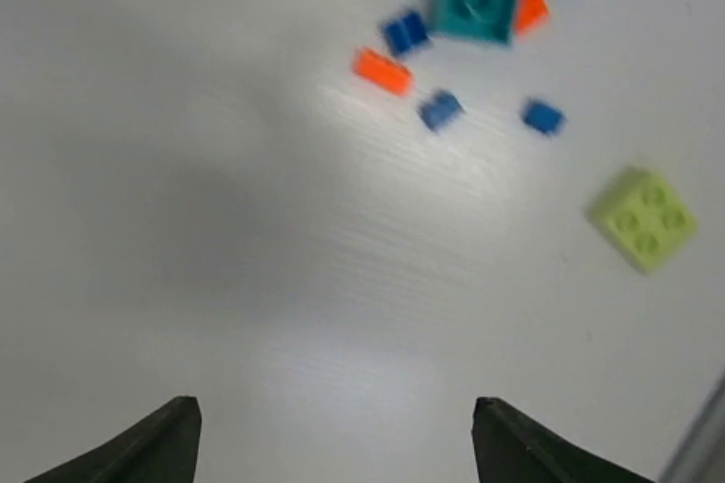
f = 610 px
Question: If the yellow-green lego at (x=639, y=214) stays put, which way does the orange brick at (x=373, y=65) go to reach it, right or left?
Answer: Right

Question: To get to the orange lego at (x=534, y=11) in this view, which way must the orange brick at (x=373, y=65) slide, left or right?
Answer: Right

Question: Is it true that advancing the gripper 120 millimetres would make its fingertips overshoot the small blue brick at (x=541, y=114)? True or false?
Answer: False

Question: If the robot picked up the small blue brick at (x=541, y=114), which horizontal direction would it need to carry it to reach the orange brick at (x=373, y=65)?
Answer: Left

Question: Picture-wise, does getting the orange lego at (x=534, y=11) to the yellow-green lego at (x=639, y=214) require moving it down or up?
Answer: Down

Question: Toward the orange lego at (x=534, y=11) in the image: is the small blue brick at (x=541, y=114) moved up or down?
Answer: Up

